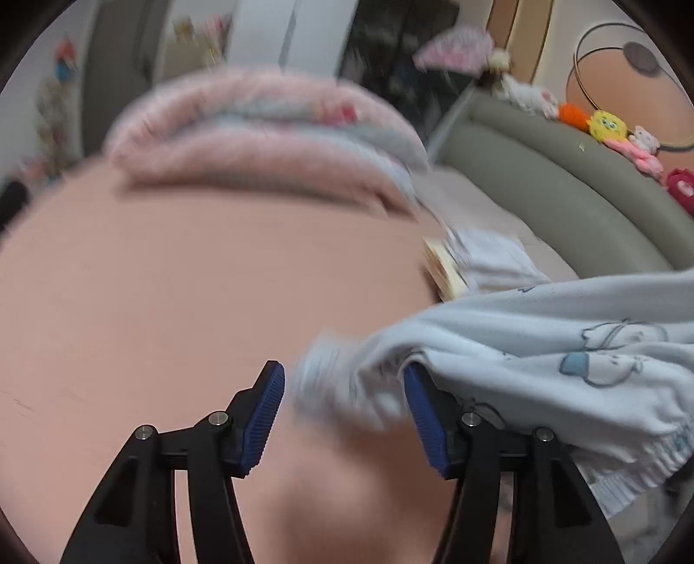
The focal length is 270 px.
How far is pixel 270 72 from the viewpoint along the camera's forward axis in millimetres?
569

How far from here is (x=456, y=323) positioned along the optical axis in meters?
0.108

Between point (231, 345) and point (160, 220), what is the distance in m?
0.425

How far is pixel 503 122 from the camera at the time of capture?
1061mm

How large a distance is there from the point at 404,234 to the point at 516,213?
725 millimetres

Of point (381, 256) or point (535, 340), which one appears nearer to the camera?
point (535, 340)

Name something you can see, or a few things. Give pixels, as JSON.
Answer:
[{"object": "shorts", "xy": [542, 356]}]

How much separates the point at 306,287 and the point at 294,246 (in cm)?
12.9

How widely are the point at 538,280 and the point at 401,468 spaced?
16.39 inches

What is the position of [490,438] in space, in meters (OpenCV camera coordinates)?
(0.042, 0.043, 0.061)

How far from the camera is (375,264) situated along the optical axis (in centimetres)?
57.8

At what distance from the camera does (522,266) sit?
43.2cm

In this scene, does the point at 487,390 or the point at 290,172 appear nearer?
the point at 487,390

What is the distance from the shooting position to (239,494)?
0.689 ft

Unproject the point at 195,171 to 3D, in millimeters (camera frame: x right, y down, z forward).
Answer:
(-418, -333, 601)

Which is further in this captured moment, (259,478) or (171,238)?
(171,238)

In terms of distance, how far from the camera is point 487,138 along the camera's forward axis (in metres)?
1.166

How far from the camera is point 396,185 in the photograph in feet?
2.410
